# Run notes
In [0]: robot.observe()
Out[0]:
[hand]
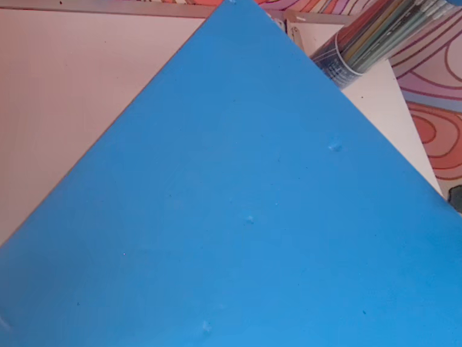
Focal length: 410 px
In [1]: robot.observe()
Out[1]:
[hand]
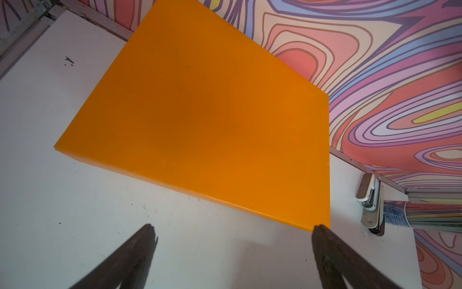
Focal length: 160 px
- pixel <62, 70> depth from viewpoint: 25.0 centimeters
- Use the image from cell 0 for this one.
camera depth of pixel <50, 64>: 44.6 centimeters
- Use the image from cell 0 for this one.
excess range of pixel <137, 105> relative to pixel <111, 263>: 3.8 centimeters
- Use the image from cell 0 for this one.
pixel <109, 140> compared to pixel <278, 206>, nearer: Pixel <109, 140>
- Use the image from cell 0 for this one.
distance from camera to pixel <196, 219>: 19.3 centimeters
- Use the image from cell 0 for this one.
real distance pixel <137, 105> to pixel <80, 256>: 7.7 centimeters
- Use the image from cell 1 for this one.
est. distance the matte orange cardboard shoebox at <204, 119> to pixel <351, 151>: 52.2 centimeters
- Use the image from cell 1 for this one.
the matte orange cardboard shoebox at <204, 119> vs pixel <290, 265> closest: The matte orange cardboard shoebox at <204, 119>
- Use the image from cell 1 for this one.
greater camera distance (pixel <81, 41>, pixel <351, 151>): Pixel <351, 151>
